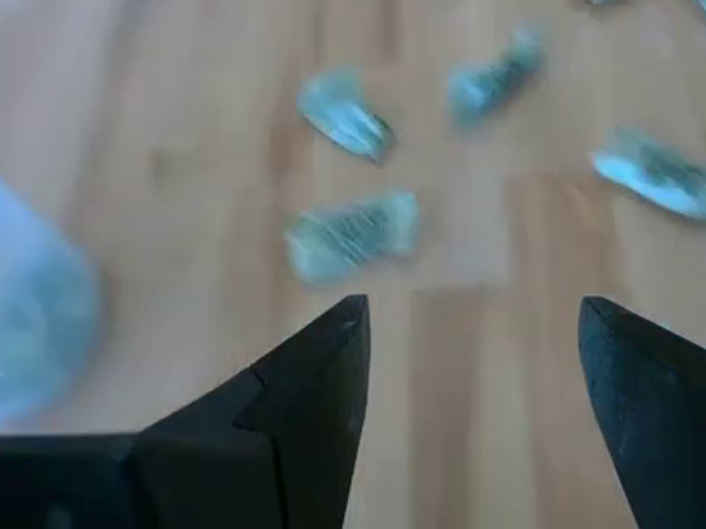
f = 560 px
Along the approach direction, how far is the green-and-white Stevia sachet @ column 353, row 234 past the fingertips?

Estimated 0.128m.

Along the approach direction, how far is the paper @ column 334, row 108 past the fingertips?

Estimated 0.179m.

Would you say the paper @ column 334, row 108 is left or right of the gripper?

Looks like left.

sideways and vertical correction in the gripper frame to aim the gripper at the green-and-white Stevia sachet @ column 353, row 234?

It's 0.041m to the left and 0.031m down in the gripper's frame.

